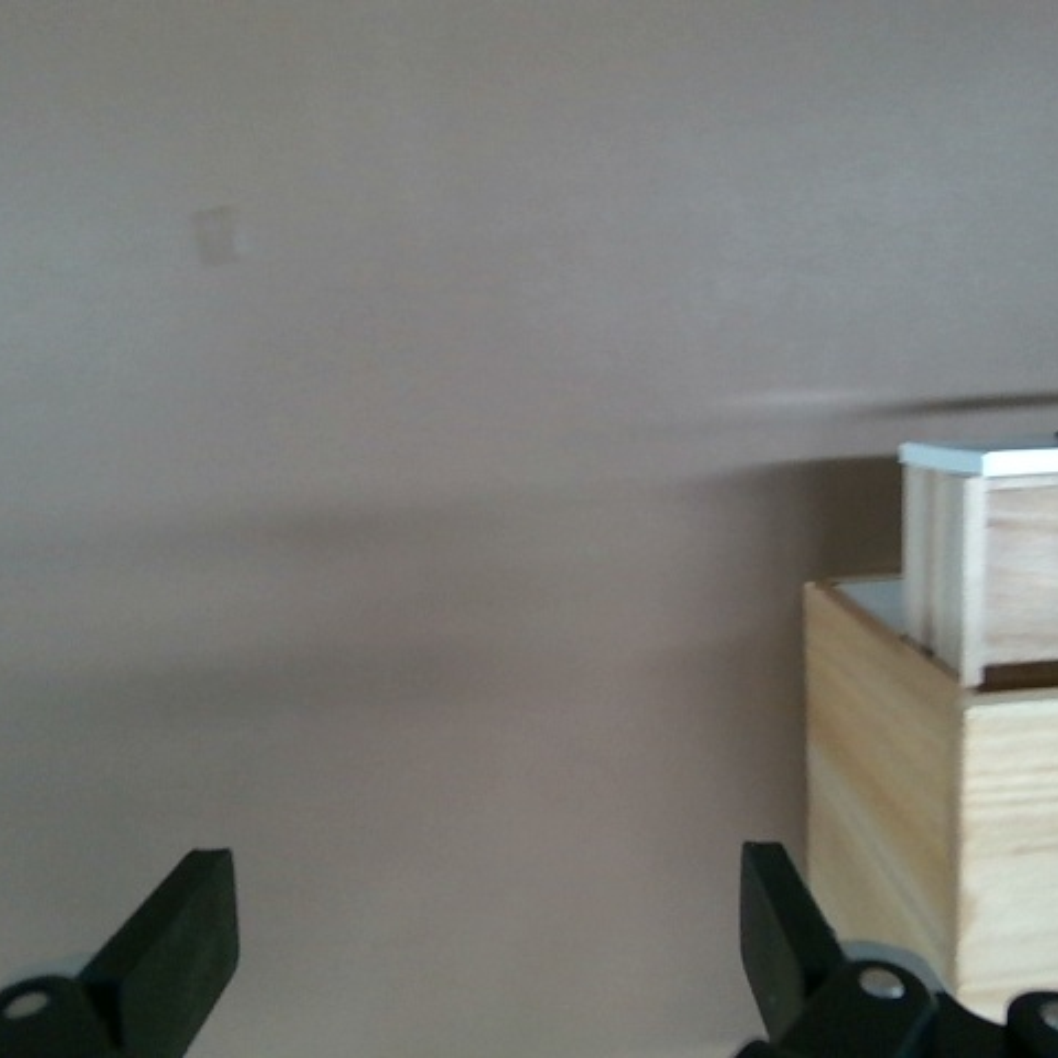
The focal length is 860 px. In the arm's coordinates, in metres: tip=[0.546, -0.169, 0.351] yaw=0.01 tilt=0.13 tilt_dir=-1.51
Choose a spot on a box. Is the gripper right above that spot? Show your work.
Box: at (1032, 832)
Where the gripper would land: (524, 518)
Gap right in the image ≈ 0.204 m
Gap up in the image ≈ -0.096 m
Image right, in the arm's axes = (cos(yaw), sin(yaw)) = (cos(0.01), sin(0.01)) = (1.000, 0.010)
Image up, in the arm's axes = (-sin(yaw), cos(yaw)) = (-0.010, 1.000)
Move = gap right * image right + gap up * image up = 0.204 * (1.000, 0.010) + (-0.096) * (-0.010, 1.000) = (0.205, -0.094) m
Goal = tip + move = (0.546, -0.169) + (0.205, -0.094) = (0.751, -0.263) m
Length of the move = sqrt(0.205^2 + (-0.094)^2) = 0.226 m
Lined up (within 0.02 m)? 0.226 >= 0.02, so no
